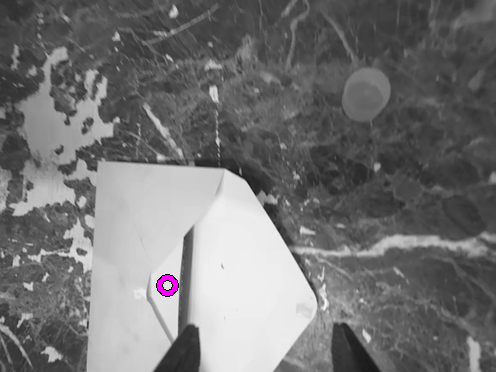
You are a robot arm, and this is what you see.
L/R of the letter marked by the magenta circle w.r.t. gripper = left
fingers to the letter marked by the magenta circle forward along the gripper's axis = 8.4 centimeters
